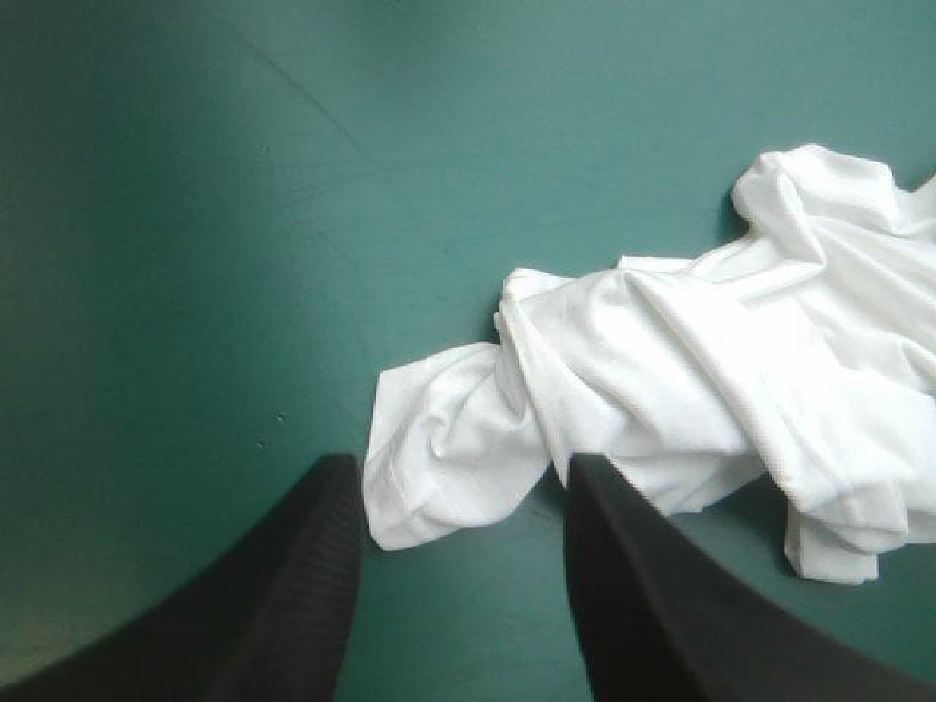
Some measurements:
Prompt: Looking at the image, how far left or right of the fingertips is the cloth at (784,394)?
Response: About 4.8 in right.

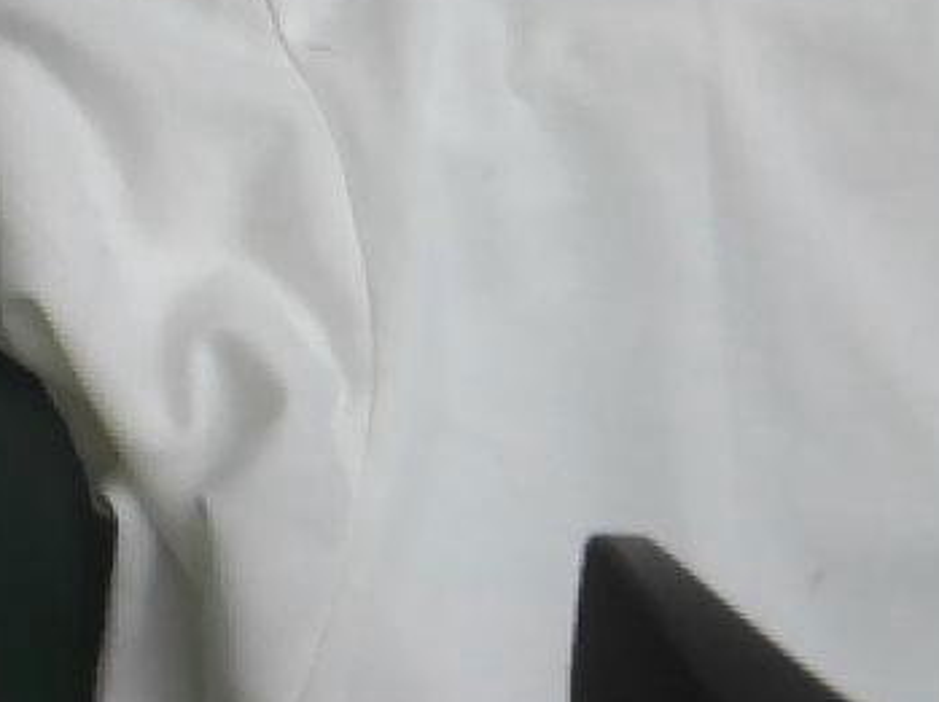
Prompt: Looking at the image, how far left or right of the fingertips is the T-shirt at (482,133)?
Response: About 1.5 in right.

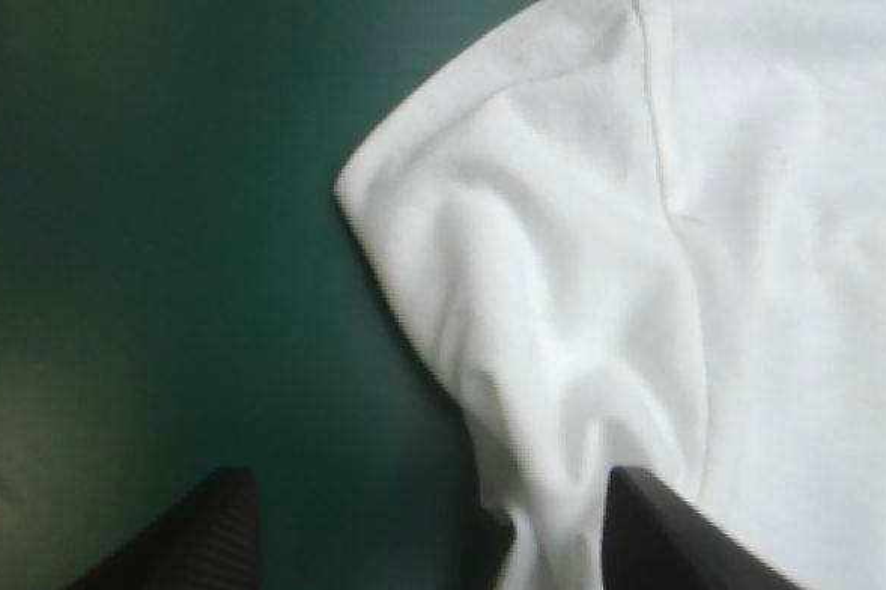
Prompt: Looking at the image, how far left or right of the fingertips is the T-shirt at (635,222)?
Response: About 2.1 in right.

